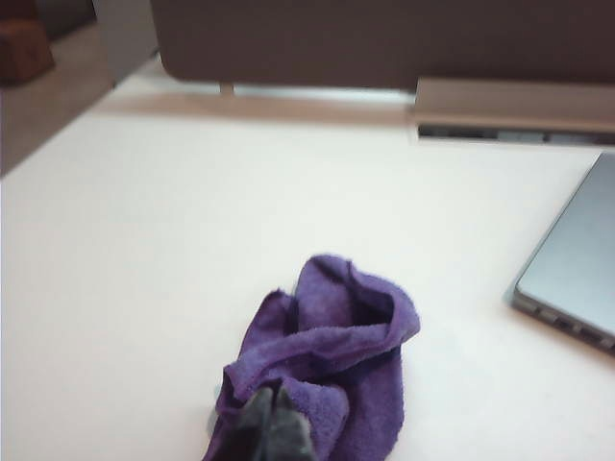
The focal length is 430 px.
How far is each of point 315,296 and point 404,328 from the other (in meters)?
0.08

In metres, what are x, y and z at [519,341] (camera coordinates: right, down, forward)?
(0.160, 0.086, 0.344)

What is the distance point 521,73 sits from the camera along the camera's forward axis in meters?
0.70

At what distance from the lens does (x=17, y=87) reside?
2.96 m

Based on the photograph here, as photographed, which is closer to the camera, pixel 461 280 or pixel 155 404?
pixel 155 404

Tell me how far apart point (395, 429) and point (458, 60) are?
0.61 meters

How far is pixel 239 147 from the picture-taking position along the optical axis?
0.62 m

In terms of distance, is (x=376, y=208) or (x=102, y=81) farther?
(x=102, y=81)

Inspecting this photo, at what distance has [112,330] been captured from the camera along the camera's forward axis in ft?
1.15

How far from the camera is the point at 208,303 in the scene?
374mm

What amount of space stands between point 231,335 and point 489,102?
0.58 meters

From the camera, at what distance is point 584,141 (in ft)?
2.11

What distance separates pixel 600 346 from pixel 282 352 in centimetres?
25.5

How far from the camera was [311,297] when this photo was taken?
0.31 m

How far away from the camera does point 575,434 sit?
0.931 ft

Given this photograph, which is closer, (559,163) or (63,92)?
(559,163)

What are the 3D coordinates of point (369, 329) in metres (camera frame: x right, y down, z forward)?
(0.031, 0.057, 0.252)

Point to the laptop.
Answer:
[576, 268]
